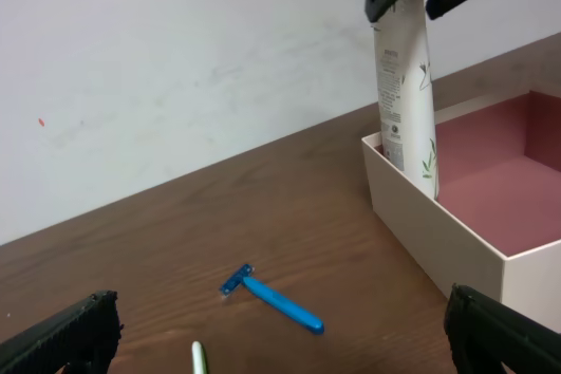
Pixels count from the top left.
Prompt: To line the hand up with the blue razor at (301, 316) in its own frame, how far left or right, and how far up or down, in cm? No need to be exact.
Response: 2 cm right; 15 cm down

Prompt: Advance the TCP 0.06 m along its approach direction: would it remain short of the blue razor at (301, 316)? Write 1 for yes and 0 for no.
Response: 1

